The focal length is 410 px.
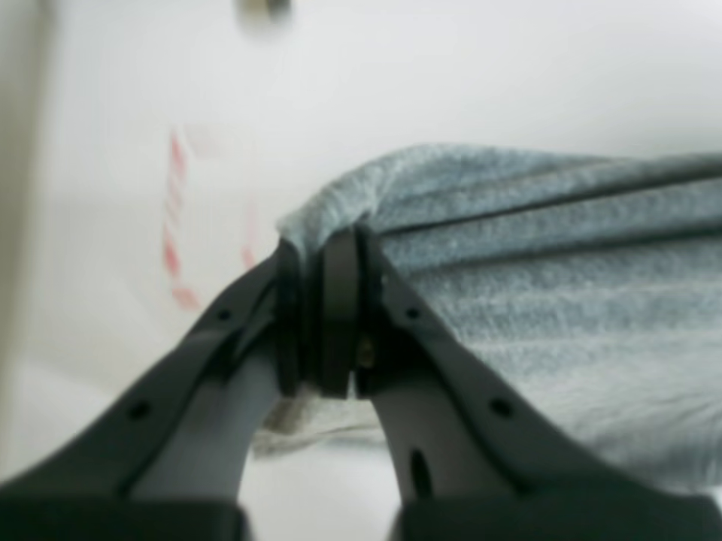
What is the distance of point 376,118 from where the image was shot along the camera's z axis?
0.43 meters

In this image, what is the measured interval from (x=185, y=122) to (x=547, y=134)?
0.38 metres

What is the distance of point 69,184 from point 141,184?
0.09 m

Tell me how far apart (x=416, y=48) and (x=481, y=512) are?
496mm

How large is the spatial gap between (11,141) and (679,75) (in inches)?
28.70

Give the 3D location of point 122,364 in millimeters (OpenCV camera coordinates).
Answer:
(-229, 91, 371)

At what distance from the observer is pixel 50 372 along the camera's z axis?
1.227 ft

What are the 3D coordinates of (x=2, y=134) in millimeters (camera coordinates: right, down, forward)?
(-425, -161, 445)

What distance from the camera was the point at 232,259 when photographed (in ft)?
1.30

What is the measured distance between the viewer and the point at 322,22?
18.91 inches

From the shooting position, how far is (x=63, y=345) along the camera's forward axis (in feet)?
1.25

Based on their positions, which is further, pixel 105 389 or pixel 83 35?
pixel 83 35

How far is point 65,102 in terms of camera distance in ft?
1.56

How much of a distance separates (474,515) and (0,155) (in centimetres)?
61.3

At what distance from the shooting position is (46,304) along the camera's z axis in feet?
1.30

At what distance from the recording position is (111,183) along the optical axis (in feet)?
1.42

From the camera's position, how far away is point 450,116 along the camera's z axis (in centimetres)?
42.8

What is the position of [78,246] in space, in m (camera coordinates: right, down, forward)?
(-0.305, -0.026, 0.414)

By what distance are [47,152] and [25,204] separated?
0.07 metres
